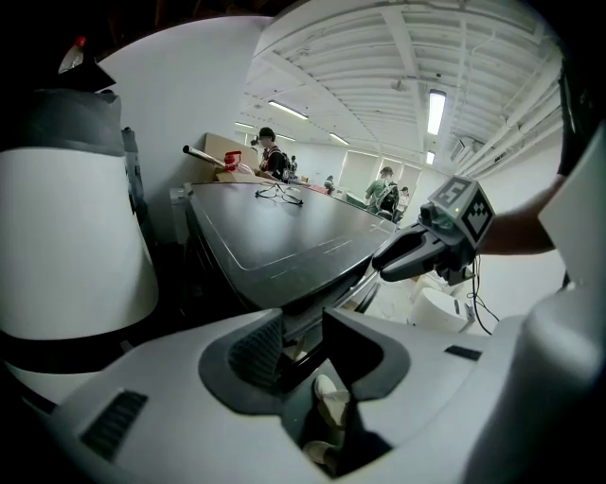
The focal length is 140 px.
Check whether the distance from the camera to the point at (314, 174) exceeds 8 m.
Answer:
no
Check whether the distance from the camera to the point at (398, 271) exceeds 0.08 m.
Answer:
yes
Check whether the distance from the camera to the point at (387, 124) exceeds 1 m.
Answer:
yes
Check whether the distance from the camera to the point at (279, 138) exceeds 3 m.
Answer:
yes
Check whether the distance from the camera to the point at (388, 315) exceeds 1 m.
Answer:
yes
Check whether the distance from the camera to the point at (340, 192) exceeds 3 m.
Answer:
yes
